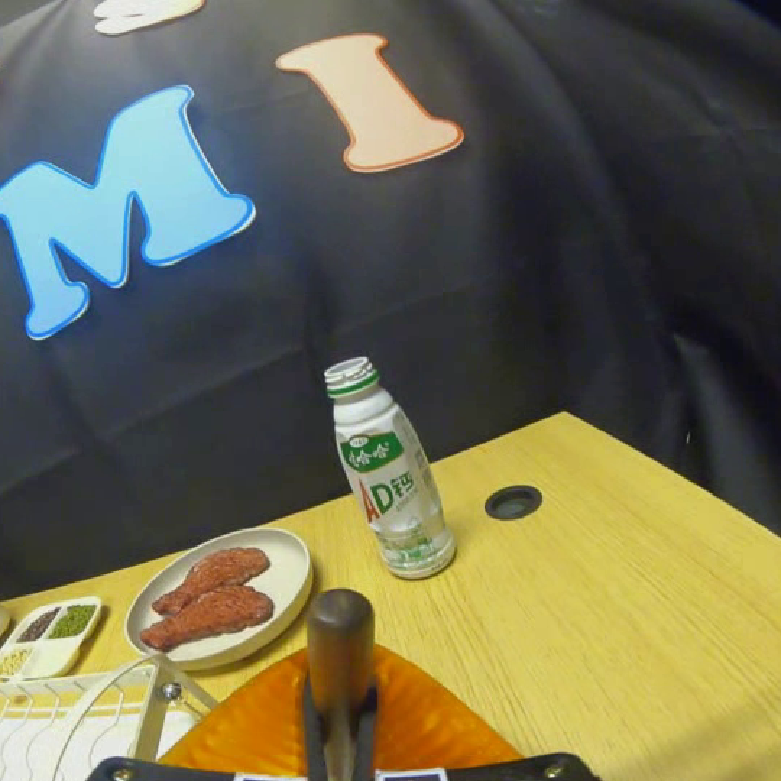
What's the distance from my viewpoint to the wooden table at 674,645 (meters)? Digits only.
0.202
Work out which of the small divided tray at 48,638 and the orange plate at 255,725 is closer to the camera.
orange plate
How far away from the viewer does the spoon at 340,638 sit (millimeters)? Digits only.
92
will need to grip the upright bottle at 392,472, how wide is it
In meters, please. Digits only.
0.058
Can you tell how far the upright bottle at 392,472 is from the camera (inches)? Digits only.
12.8
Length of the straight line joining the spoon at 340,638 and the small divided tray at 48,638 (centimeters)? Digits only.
51.8
